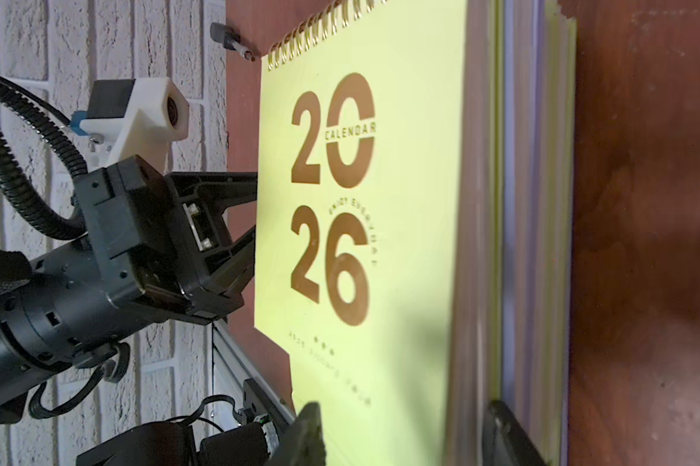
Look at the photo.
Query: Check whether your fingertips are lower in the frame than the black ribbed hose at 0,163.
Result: yes
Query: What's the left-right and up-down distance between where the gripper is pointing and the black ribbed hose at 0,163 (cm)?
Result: left 18.1 cm; up 2.6 cm
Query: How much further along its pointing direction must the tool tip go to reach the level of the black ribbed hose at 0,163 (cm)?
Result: ~9.7 cm
